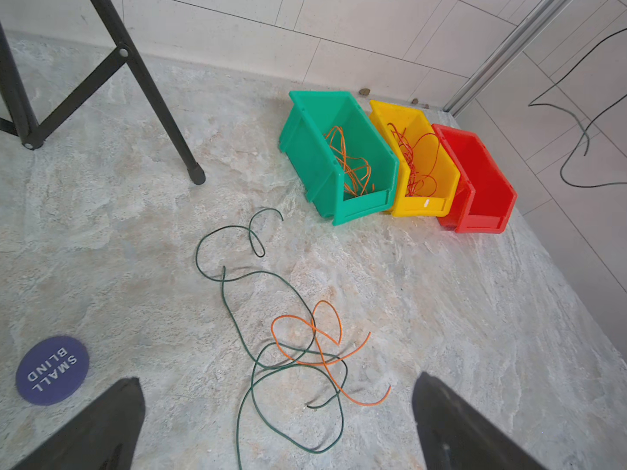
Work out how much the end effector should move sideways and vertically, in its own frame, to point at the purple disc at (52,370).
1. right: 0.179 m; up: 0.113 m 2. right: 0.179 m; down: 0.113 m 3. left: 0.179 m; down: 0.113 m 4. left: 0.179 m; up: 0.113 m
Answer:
3
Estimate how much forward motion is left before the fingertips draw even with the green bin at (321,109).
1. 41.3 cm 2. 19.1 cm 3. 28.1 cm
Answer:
1
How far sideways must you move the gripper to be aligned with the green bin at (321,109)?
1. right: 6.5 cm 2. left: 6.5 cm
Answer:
1
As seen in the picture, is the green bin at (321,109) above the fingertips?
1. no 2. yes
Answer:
2
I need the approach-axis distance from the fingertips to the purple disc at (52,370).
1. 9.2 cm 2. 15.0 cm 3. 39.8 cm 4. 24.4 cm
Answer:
1
